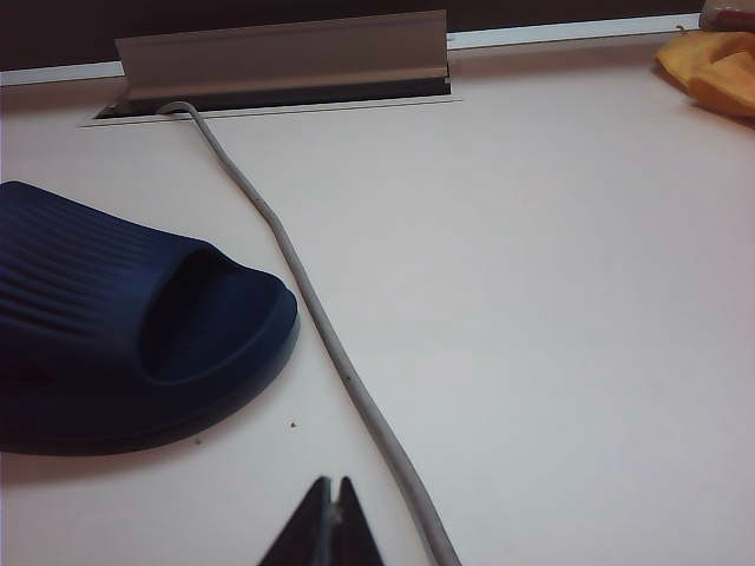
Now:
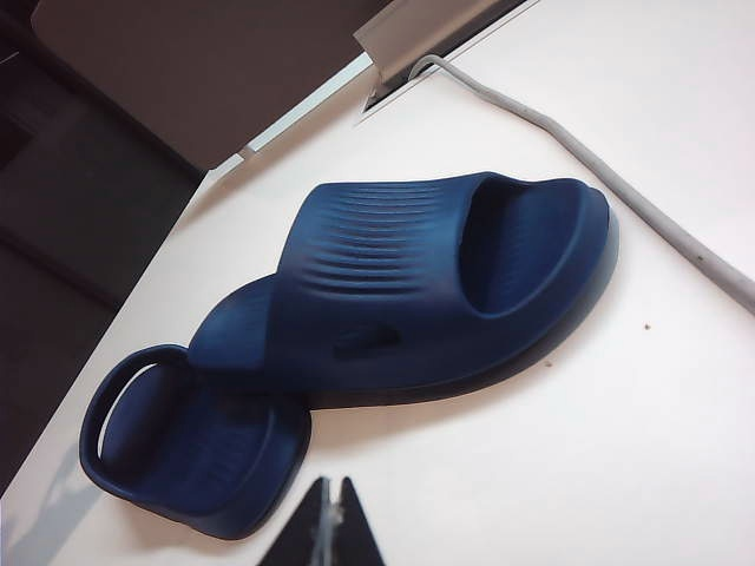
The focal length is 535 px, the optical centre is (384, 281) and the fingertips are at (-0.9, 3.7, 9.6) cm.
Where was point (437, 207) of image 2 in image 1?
[142, 256]
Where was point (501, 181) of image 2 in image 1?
[215, 255]
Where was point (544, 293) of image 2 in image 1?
[216, 372]
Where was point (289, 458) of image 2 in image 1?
out of view
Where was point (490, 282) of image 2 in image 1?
[170, 348]
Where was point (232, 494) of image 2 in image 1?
out of view
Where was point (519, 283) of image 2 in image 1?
[198, 357]
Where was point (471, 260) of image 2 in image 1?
[159, 320]
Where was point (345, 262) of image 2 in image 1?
[13, 279]
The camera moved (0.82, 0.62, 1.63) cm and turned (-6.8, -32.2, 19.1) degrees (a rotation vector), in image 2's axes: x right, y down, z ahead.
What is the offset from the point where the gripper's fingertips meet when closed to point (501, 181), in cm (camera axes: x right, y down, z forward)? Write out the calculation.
Match in image 1: (215, 255)
Lens distortion: small
With the camera's turn undone = (215, 255) rotated by (6.8, 32.2, -19.1) degrees = (508, 197)
Disparity in y = 197 - 181 = 16 px
Pixels from centre = 197 - 281 = -84 px
Depth = (focal length * move down - pixels from centre * move ahead) / disparity = (535 * 0.62 - (-84) * 1.63) / 16 = (331.7 - (-136.92)) / 16 = 468.62 / 16 = 29.3 cm
Right of the camera = (x - centre x) * depth / focal length = (501 - 384) * 29.3 / 535 = 6.4 cm
Down from the camera = (y - centre y) * depth / focal length = (181 - 281) * 29.3 / 535 = -5.5 cm
Offset = (right, down, depth) - fingertips = (6.4, -5.5, 29.3) - (-0.9, 3.7, 9.6) = (7.3, -9.2, 19.7) cm
Would the fingertips close on that exact spot? no
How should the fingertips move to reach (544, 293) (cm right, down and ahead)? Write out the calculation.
Match in image 1: (216, 372)
Lens distortion: small
With the camera's turn undone = (216, 372) rotated by (6.8, 32.2, -19.1) degrees = (548, 306)
Disparity in y = 306 - 293 = 13 px
Pixels from centre = 306 - 281 = 25 px
Depth = (focal length * move down - pixels from centre * move ahead) / disparity = (535 * 0.62 - 25 * 1.63) / 13 = (331.7 - 40.75) / 13 = 290.95 / 13 = 22.4 cm
Right of the camera = (x - centre x) * depth / focal length = (544 - 384) * 22.4 / 535 = 6.7 cm
Down from the camera = (y - centre y) * depth / focal length = (293 - 281) * 22.4 / 535 = 0.5 cm
Offset = (right, down, depth) - fingertips = (6.7, 0.5, 22.4) - (-0.9, 3.7, 9.6) = (7.6, -3.2, 12.8) cm
Would the fingertips close on that exact spot? no
